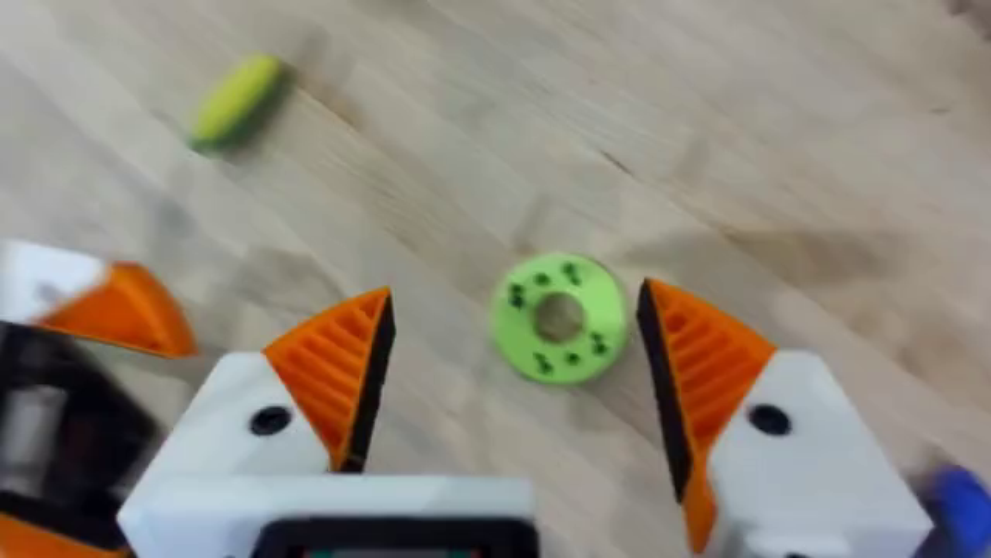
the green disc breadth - 8.9cm.
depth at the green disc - 39.1cm.
